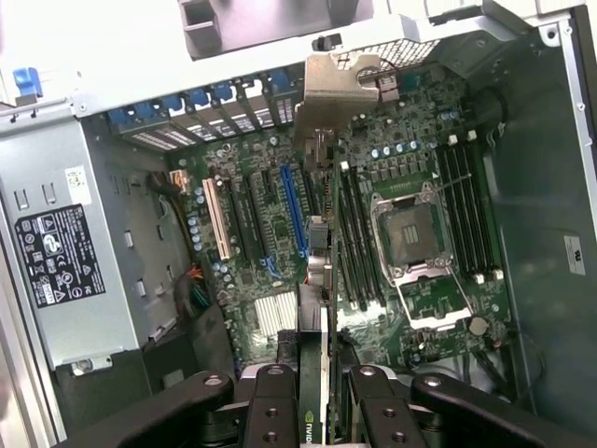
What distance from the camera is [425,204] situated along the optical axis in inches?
15.36

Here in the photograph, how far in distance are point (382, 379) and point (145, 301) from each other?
227mm

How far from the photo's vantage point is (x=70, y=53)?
0.398 m

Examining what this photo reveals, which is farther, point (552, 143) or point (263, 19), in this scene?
point (263, 19)

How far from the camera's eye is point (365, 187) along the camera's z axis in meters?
0.391

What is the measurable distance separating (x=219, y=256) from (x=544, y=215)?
30.9 cm

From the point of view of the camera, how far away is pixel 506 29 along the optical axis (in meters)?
0.249

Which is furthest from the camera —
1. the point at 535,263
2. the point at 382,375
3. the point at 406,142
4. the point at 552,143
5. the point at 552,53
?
the point at 406,142

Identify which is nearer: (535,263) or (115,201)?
(115,201)

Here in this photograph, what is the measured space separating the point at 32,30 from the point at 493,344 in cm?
61.0

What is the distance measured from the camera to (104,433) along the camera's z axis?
0.257 ft

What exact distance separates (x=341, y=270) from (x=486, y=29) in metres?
0.247

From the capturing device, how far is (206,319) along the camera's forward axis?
33.2 cm

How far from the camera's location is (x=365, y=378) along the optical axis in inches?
4.17

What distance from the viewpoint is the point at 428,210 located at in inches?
15.37

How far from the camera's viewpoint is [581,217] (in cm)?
26.5

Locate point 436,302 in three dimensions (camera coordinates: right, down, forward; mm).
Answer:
(151, 81, 399)

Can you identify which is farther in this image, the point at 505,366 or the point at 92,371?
the point at 505,366

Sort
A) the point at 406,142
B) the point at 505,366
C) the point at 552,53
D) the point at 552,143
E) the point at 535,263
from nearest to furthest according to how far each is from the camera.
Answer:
1. the point at 552,53
2. the point at 552,143
3. the point at 535,263
4. the point at 406,142
5. the point at 505,366

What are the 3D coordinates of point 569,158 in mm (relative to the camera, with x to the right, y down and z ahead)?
(192, -50, 256)

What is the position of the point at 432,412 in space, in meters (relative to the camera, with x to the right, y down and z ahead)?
(0.036, 0.049, 0.098)

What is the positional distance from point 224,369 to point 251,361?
0.064 meters

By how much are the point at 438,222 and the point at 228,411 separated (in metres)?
0.345
